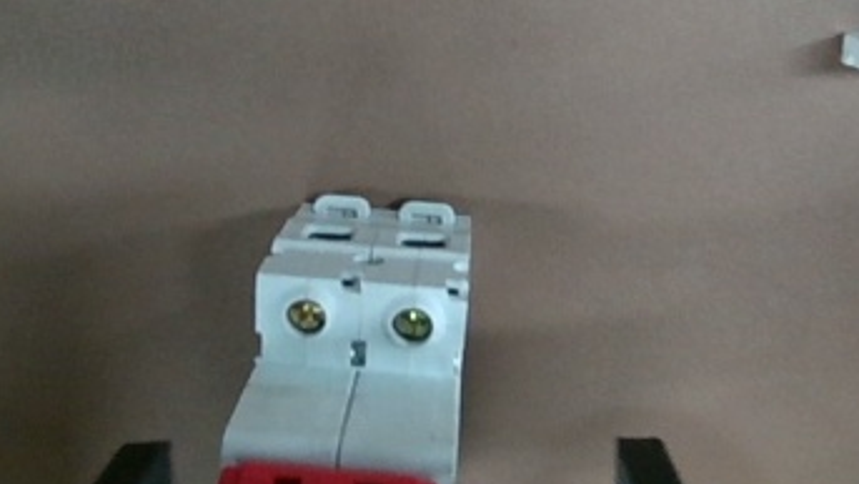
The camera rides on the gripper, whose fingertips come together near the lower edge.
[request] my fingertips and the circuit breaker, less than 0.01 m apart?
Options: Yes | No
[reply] No
